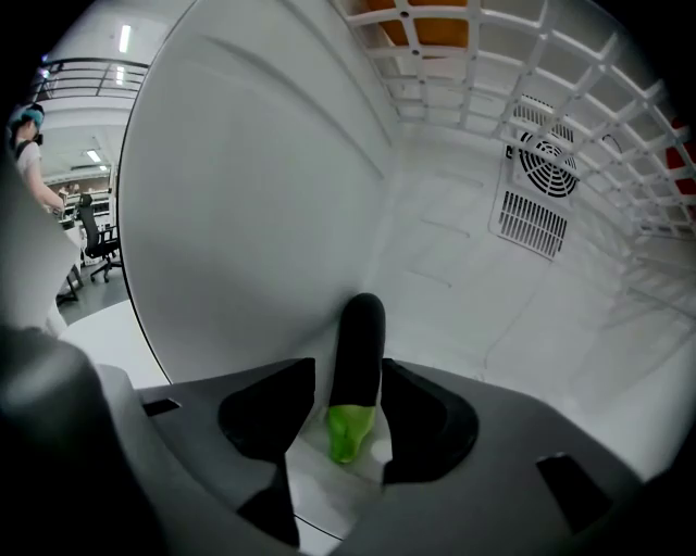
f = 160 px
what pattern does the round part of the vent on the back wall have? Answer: dark concentric rings
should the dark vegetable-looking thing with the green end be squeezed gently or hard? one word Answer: gently
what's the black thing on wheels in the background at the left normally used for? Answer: it's an office chair, used for sitting at a desk.
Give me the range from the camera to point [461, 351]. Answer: I'd say 16.8cm.
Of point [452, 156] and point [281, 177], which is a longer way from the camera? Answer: Point [452, 156] sits farther back.
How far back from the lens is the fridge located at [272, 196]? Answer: Somewhere near 6.6cm.
